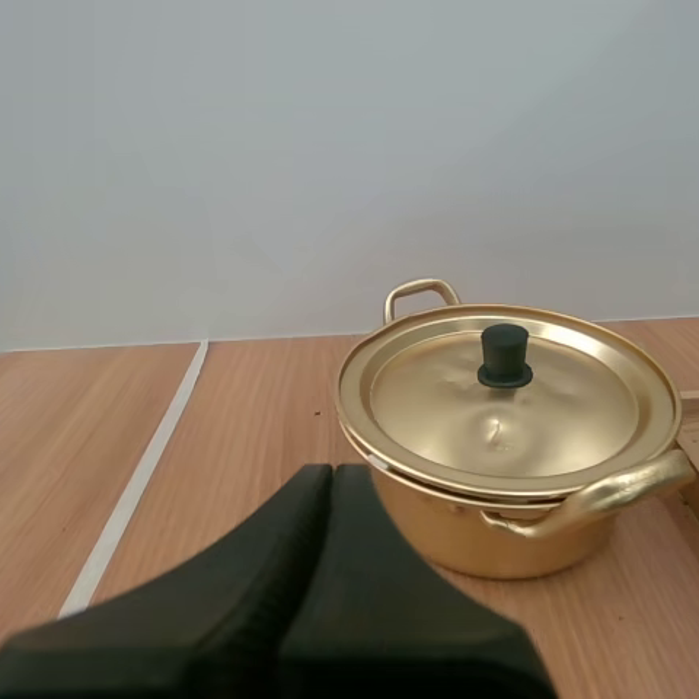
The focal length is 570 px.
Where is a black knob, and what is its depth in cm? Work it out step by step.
Pixel: (506, 353)
Edge pixels: (505, 324), (505, 388)
Size in the image = 388 - 324 = 64 px
Real size ~ 3.2 cm
Distance = focal length * real size / size in the image = 570 * 3.2 / 64 = 28.5 cm
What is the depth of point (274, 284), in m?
0.477
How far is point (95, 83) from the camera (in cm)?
39.6
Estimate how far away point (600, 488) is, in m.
0.200
